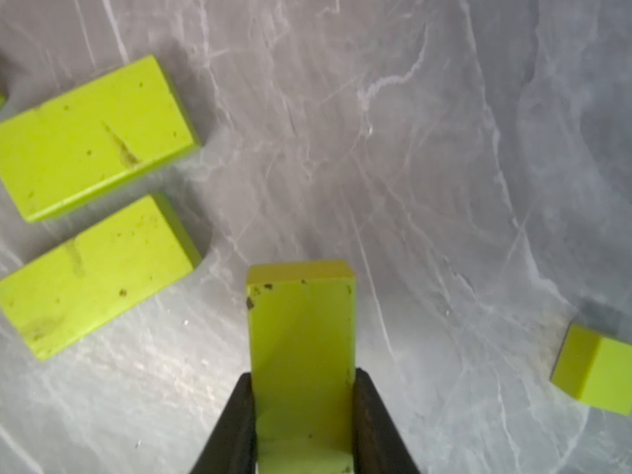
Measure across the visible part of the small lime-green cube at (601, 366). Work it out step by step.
Actual size ≈ 3.1 cm
Endpoints: (587, 405), (612, 337)
Size in the image = √((612 - 587)² + (405 - 337)²) = 72 px
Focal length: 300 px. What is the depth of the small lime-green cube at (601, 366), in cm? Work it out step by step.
Distance from the camera = focal length · actual size / size in the image = 300 · 3.1 / 72 = 12.9 cm
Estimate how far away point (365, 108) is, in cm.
12.5
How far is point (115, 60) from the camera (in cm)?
11.2
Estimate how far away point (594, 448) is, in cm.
15.7
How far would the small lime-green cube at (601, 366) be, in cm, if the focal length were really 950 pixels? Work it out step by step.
Distance from the camera = focal length · actual size / size in the image = 950 · 3.1 / 72 = 40.9 cm
